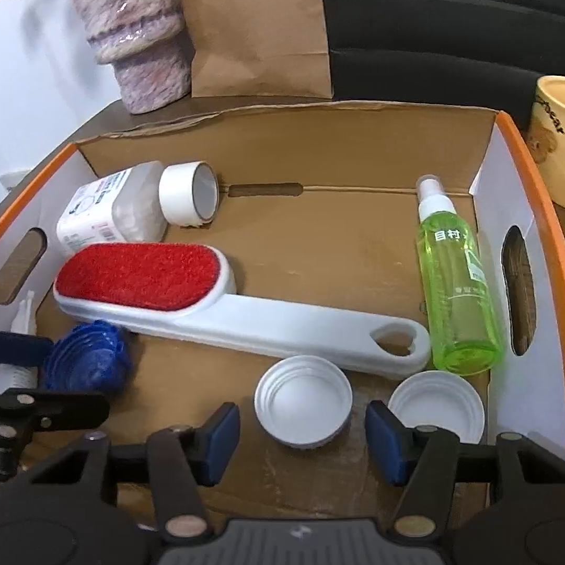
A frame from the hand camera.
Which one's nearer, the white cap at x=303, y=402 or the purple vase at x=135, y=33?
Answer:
The nearer one is the white cap.
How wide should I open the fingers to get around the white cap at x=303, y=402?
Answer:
About 3.9 cm.
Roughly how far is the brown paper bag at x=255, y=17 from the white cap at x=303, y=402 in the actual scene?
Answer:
Looks like 41.1 cm.
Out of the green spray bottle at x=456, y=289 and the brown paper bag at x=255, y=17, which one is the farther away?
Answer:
That's the brown paper bag.
